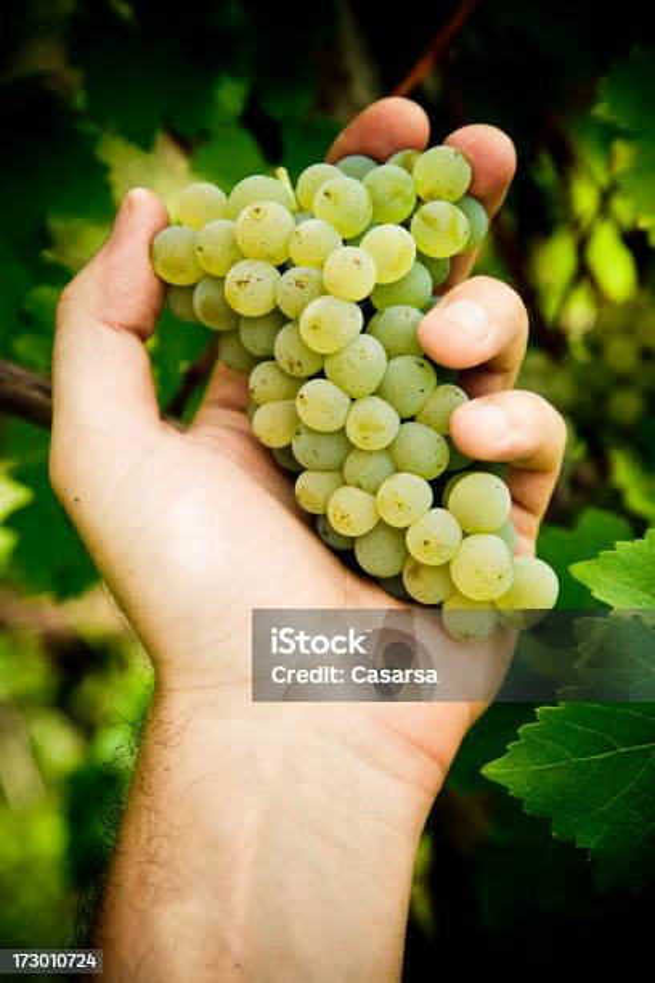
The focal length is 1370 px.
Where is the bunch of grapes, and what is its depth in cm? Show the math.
Pixel: (360, 368)
Edge pixels: (264, 175), (475, 633)
Span in the image = √((475 − 264)² + (633 − 175)²) = 504 px
Physical span ≈ 12.5 cm
Depth = focal length × physical span / span in the image = 1370 × 12.5 / 504 = 34.0 cm
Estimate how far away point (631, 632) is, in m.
0.334
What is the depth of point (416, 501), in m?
0.330
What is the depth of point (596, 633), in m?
0.338
